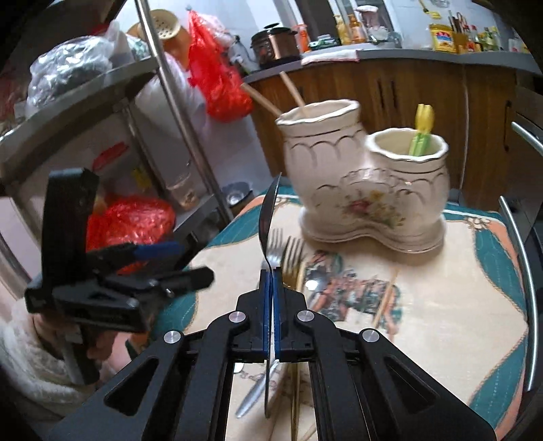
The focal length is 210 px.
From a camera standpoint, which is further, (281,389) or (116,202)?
(116,202)

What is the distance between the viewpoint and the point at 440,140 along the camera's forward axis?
0.137 m

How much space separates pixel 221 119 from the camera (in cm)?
90.8

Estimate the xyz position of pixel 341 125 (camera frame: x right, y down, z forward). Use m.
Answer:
(0.058, -0.083, 0.154)

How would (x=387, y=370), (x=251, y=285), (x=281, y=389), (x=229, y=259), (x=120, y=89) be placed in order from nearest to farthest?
(x=387, y=370) → (x=281, y=389) → (x=251, y=285) → (x=229, y=259) → (x=120, y=89)

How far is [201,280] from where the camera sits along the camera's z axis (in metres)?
0.145

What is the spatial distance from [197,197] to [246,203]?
350mm

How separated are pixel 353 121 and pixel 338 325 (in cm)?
18.2

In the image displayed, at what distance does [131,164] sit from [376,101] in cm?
102.4

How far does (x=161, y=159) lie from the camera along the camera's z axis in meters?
0.734

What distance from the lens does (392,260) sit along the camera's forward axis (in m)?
0.197

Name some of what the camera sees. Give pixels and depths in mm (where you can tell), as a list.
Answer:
- cream ceramic utensil holder (365, 183): 171 mm
- steel spoon (268, 216)

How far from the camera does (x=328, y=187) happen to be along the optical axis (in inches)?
7.21

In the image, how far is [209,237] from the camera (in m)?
0.864

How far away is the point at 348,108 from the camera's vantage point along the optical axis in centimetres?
14.9

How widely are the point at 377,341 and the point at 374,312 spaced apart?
0.403ft

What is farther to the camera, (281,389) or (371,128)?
(371,128)

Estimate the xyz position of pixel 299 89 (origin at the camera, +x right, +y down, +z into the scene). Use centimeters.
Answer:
(14.2, -69.0, 90.2)
